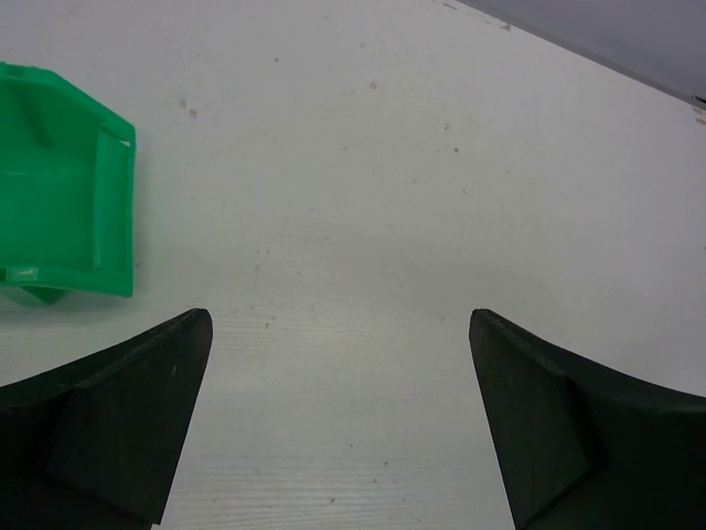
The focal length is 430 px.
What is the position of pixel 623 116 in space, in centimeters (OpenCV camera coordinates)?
(38.1, -21.9, 61.4)

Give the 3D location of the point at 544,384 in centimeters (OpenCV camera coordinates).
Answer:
(3.9, 2.5, 9.1)

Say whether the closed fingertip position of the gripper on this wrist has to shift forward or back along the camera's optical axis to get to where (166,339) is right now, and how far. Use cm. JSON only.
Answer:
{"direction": "back", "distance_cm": 3.2}

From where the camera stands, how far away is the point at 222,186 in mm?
345

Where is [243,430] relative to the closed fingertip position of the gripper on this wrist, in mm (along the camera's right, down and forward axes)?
(-75, 91, 159)

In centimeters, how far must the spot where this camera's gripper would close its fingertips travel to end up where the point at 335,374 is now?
20.6

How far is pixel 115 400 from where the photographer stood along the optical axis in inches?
3.63

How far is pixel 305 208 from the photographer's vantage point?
0.370 m

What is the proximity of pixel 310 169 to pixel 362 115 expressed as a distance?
0.086m

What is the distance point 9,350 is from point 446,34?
51.2cm

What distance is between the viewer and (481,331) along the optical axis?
0.453 feet

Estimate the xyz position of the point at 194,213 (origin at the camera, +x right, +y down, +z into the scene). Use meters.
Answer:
(-0.128, -0.042, 0.331)

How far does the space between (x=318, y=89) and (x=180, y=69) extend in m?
0.121

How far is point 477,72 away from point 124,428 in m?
0.526

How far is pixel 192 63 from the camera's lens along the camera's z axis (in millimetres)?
360

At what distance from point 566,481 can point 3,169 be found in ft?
1.183

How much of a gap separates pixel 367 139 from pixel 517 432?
352 mm

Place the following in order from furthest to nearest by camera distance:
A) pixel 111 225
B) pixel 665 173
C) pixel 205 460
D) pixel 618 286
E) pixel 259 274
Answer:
pixel 665 173, pixel 618 286, pixel 259 274, pixel 205 460, pixel 111 225

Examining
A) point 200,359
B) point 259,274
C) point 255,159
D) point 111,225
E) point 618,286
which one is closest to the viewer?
point 200,359

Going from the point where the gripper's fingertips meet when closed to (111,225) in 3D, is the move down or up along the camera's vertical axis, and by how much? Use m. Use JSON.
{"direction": "up", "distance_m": 0.051}

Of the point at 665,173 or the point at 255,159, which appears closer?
the point at 255,159

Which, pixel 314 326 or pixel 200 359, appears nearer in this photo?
pixel 200 359

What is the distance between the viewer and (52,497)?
0.244 ft

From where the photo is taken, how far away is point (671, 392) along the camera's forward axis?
0.075 metres

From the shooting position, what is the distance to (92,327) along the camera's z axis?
0.934ft

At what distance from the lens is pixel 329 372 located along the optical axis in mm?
343
